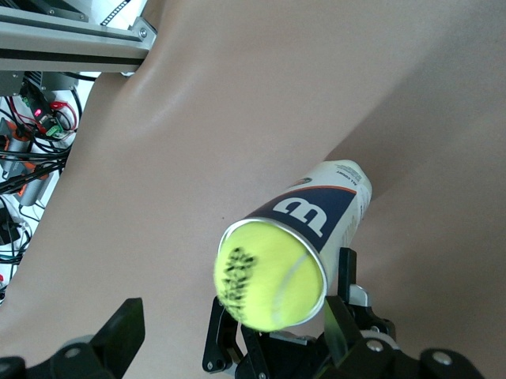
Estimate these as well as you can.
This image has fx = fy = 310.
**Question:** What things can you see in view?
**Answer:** I can see a tennis ball in the open end of a printed can, black gripper parts, a smooth surface, a metal frame and a bundle of wires.

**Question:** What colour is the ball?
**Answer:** Bright yellow-green.

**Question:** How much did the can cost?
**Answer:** I can't tell from the photo.

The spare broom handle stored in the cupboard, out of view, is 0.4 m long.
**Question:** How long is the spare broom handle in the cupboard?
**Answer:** The spare broom handle is 0.4 m long.

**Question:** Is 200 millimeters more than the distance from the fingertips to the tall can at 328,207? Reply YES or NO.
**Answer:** YES

